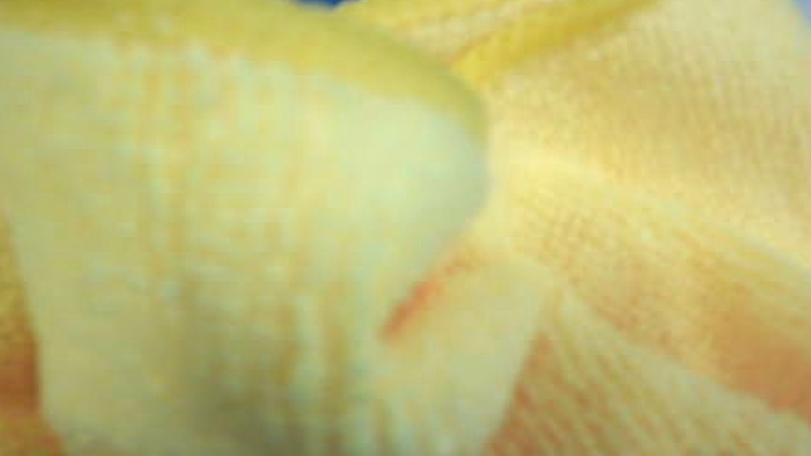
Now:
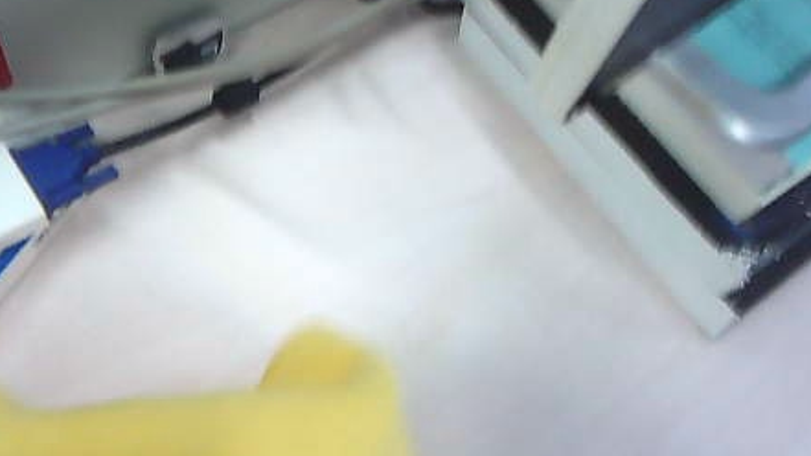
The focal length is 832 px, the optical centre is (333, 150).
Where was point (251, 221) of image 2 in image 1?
out of view
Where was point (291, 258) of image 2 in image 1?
out of view
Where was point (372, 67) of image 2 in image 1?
out of view
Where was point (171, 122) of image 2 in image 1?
out of view
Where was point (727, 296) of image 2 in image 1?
out of view
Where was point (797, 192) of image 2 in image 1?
out of view
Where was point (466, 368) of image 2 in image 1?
out of view
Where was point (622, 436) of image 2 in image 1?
out of view
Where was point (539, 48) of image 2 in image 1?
out of view
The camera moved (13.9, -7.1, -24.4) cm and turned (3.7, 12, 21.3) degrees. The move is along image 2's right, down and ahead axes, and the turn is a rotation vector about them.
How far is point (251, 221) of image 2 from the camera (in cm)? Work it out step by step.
Match in image 1: out of view, so can't triangulate
Depth ≈ 41.2 cm
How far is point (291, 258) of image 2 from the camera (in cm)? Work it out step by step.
Match in image 1: out of view, so can't triangulate
Depth ≈ 40.6 cm
